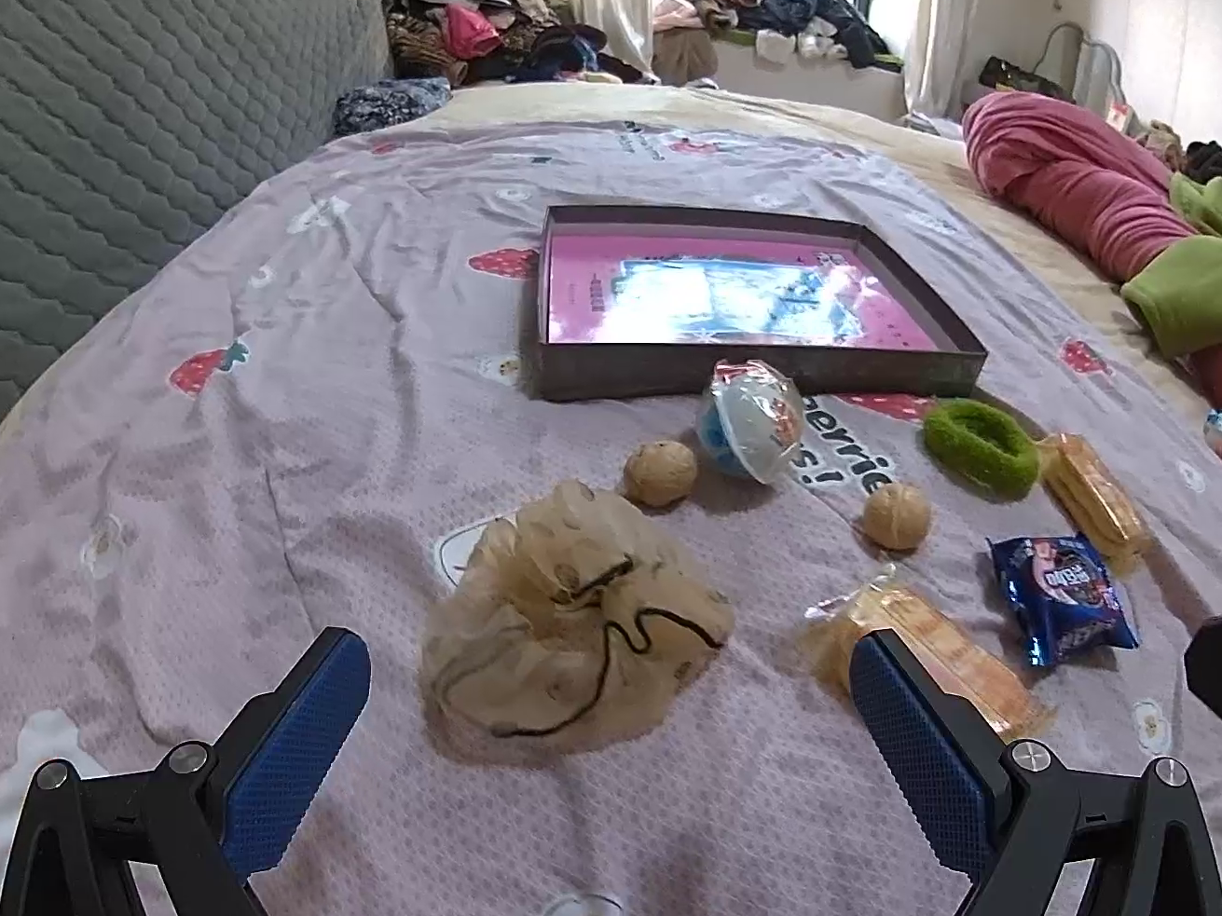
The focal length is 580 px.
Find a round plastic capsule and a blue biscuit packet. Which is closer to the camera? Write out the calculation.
Round plastic capsule: pixel (749, 419), depth ≈ 25.1 cm
Blue biscuit packet: pixel (1064, 591), depth ≈ 18.7 cm
Comparison: 18.7 < 25.1
Answer: blue biscuit packet
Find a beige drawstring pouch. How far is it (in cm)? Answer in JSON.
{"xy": [572, 649], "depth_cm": 16.8}
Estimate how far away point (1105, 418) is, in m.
0.325
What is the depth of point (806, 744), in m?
0.172
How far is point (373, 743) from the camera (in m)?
0.166
